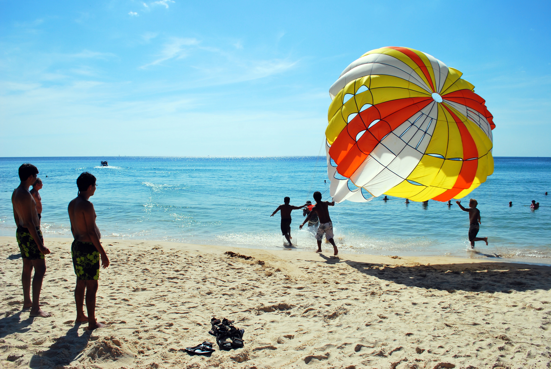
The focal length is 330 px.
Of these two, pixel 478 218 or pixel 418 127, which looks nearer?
pixel 418 127

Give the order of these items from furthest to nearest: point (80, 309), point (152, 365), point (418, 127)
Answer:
point (418, 127) > point (80, 309) > point (152, 365)

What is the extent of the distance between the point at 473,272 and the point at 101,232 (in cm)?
1080

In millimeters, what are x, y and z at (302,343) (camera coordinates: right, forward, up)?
(286, 3512, -1711)

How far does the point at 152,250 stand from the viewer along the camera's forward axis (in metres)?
7.61

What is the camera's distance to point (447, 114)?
7035 millimetres

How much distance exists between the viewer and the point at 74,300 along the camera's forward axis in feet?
14.9

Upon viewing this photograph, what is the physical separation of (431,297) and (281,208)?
523cm

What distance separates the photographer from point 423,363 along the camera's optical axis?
3.13 m

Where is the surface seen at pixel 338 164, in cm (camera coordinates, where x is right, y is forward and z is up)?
(138, 711, 44)

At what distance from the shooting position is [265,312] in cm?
425

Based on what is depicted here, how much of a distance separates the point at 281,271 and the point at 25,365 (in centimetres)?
392

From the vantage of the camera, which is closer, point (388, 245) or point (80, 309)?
point (80, 309)

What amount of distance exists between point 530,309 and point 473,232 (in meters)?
5.39

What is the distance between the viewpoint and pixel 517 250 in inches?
364

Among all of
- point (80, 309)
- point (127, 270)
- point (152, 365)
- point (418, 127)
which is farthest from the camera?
point (418, 127)

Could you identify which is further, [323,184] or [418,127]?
[323,184]

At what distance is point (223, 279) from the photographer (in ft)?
18.2

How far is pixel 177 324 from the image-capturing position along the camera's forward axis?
390 centimetres

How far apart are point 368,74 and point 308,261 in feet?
14.1

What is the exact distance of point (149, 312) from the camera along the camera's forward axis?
13.7 feet

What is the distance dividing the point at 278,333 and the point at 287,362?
0.56 meters

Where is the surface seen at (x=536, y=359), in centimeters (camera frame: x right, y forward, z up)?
(254, 317, -170)
